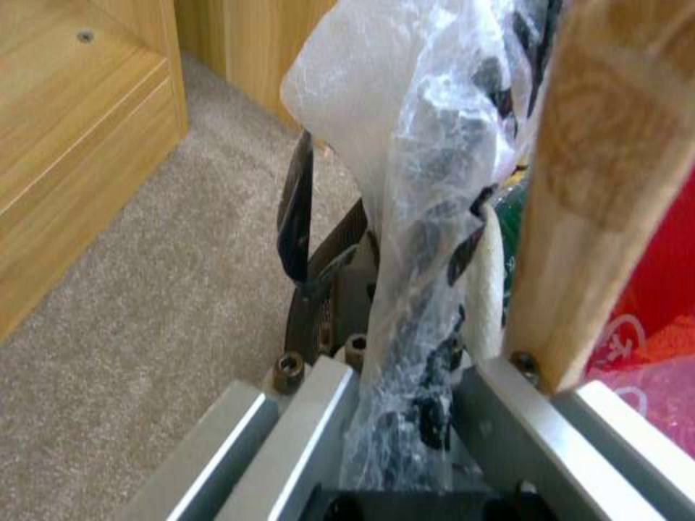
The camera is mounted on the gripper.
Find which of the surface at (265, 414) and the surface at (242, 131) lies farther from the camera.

My answer is the surface at (242, 131).

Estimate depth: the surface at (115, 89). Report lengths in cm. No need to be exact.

36 centimetres from the camera.

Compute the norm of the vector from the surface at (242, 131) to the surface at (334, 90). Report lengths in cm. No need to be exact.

That's roughly 41 centimetres.

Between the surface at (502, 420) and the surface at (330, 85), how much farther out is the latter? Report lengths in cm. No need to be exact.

The surface at (330, 85) is farther by 4 centimetres.

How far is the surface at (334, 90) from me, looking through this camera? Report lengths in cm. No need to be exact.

That's 12 centimetres.

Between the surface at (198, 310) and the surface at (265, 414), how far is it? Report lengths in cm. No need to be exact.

Estimated: 33 centimetres.

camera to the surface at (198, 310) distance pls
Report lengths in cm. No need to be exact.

I'd estimate 38 centimetres.

